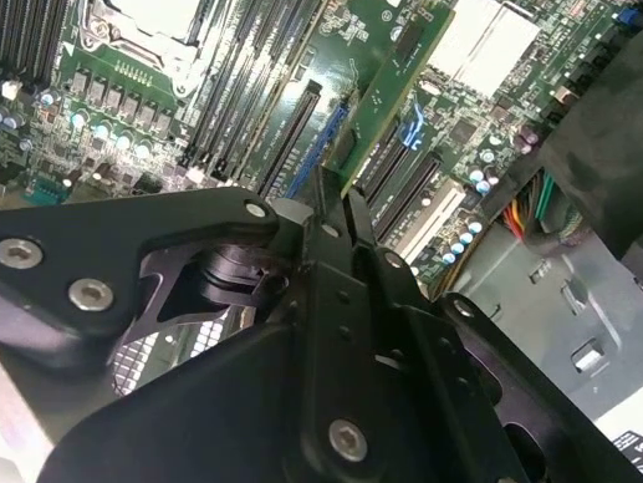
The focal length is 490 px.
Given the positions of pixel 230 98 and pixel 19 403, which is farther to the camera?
pixel 230 98

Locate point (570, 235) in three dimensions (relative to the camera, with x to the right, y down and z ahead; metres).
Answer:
(0.118, -0.003, 0.239)

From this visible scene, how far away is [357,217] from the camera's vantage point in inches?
5.81

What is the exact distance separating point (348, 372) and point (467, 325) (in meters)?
0.05

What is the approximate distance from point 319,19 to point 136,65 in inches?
4.20

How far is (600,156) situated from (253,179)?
0.618 feet

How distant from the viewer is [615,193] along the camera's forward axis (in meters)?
0.20

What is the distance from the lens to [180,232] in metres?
0.10

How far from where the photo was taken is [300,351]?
81mm

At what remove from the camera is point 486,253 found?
1.030ft

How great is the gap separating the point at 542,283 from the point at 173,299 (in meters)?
0.21

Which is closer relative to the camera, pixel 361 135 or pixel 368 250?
pixel 368 250

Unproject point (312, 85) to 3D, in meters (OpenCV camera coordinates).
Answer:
(-0.005, -0.088, 0.274)

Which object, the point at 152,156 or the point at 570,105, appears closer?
the point at 570,105

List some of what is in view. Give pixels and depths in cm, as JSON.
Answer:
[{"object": "stick", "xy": [399, 84], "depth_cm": 16.1}]

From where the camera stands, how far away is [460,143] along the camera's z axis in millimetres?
289

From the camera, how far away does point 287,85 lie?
0.27m

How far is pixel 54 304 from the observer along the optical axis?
0.07 meters
